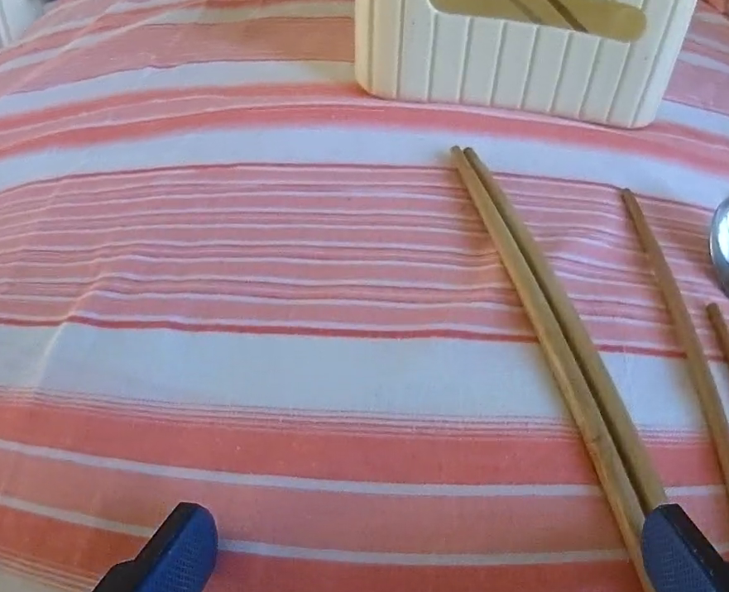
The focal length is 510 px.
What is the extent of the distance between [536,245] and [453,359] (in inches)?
2.17

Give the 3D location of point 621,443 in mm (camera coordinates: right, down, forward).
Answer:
(67, 38, 118)

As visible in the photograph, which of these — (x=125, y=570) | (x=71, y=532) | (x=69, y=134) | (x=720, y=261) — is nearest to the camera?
(x=125, y=570)

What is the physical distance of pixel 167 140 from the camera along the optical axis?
21.7cm

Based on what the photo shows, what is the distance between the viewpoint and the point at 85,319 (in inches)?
5.98

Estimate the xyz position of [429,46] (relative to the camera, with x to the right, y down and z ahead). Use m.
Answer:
(0.026, -0.112, 0.208)

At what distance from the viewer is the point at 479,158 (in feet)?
0.641

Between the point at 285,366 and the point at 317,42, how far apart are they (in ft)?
0.737

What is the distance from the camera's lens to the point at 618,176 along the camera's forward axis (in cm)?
19.5

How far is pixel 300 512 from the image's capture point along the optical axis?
11.2cm

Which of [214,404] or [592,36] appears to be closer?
[214,404]

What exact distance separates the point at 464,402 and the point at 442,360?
0.014 metres

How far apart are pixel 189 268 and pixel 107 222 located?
0.051m

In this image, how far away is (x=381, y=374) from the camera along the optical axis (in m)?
0.136

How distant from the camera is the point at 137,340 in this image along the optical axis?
14.6 cm

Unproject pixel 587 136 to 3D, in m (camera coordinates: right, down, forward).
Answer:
(0.100, -0.077, 0.213)

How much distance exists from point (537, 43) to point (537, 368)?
0.496 feet

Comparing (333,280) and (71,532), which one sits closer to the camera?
(71,532)

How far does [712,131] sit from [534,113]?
11.5 centimetres

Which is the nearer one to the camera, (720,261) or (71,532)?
(71,532)

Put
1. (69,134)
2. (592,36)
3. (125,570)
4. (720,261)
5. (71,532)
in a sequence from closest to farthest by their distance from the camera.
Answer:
1. (125,570)
2. (71,532)
3. (720,261)
4. (592,36)
5. (69,134)

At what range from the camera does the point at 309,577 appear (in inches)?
3.99

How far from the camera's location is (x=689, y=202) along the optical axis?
187mm
